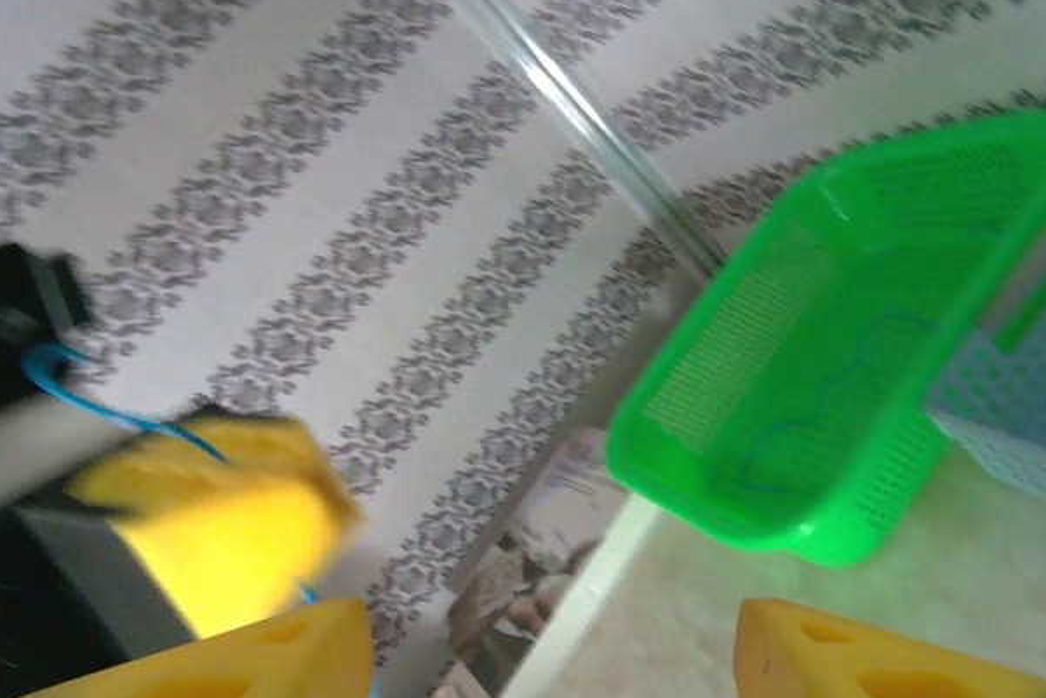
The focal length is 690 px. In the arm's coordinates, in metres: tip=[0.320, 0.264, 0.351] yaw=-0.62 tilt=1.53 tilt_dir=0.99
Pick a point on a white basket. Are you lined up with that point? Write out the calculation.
White basket: pixel (1024, 409)
Spot straight below the gripper: below the image
Error right in the image ≈ 0.117 m
Error up in the image ≈ 0.295 m
Image right, in the arm's axes = (cos(yaw), sin(yaw)) = (cos(-0.62), sin(-0.62)) = (0.814, -0.581)
Image up, in the arm's axes = (-sin(yaw), cos(yaw)) = (0.581, 0.814)
Move = error right × image right + error up × image up = 0.117 × (0.814, -0.581) + 0.295 × (0.581, 0.814) = (0.267, 0.172) m
New position = tip + move = (0.320, 0.264) + (0.267, 0.172) = (0.587, 0.436) m
Length of the move = √(0.267² + 0.172²) = 0.318 m
Lined up (within 0.02 m)? 0.318 ≥ 0.02, so no
